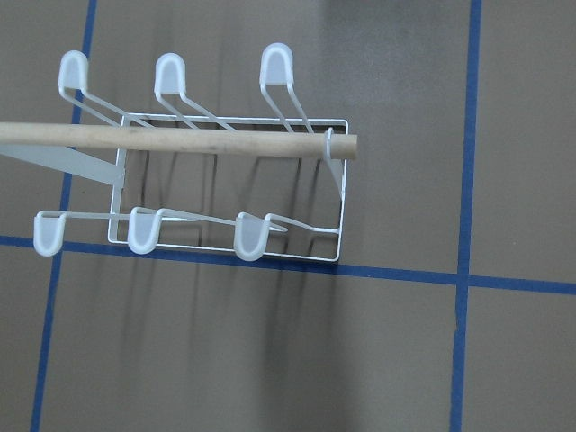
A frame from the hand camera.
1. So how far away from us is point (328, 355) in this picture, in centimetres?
Its depth is about 38.1 centimetres.
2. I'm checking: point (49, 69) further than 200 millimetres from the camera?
yes
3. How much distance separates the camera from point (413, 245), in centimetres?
Maybe 37.8 centimetres.
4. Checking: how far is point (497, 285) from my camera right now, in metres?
Somewhere near 0.364 metres.
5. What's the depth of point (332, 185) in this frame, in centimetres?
I'd say 39.4 centimetres.
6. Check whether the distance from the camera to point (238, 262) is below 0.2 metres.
no
